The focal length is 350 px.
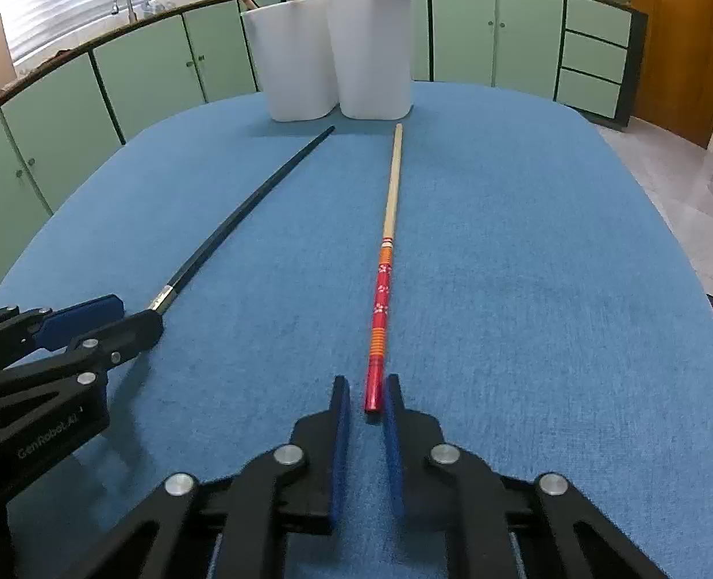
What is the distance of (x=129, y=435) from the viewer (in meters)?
0.12

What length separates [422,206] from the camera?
199 mm

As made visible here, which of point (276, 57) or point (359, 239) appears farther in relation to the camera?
point (276, 57)

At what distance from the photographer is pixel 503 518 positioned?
0.175 feet

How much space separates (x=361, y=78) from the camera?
10.47 inches

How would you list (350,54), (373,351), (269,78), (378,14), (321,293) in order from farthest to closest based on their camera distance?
1. (269,78)
2. (350,54)
3. (378,14)
4. (321,293)
5. (373,351)

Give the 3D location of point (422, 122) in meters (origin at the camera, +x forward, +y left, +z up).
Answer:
(0.285, -0.058, 0.150)

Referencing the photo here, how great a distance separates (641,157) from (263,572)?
2.03 m

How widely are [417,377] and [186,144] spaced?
0.34 metres

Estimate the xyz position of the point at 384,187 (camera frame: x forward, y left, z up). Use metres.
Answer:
(0.216, -0.017, 0.064)

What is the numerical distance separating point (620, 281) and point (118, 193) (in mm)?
402

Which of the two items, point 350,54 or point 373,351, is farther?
point 350,54

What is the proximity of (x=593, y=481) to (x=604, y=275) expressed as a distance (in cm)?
10.8

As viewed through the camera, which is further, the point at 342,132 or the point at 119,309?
the point at 342,132

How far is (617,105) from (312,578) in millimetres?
2229

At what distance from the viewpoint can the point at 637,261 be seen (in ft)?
0.51

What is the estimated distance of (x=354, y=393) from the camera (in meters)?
0.13

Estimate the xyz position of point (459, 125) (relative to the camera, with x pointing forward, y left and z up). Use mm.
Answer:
(278, -90, 146)

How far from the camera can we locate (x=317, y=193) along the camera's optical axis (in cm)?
21.9

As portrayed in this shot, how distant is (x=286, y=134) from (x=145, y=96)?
4.556ft

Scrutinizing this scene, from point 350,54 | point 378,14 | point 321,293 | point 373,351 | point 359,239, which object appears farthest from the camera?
point 350,54

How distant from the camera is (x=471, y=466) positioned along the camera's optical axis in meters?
0.07

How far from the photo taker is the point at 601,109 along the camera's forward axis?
142.4 centimetres
